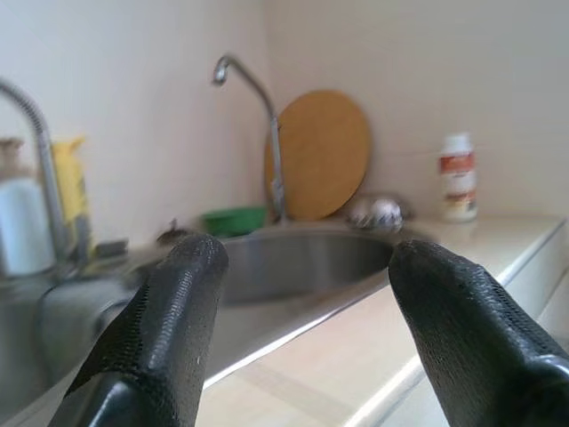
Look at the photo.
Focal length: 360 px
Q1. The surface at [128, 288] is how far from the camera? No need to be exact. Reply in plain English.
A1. Approximately 16in.

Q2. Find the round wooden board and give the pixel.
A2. [319, 156]

